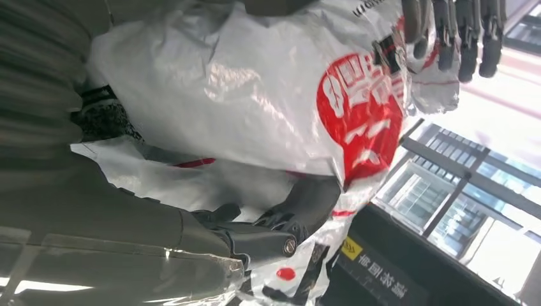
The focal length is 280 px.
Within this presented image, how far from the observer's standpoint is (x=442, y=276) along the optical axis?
0.395 meters

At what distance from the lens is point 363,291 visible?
1.269ft

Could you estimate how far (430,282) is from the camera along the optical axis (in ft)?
1.279

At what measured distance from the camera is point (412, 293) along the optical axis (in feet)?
1.252

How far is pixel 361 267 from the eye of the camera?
0.409 m
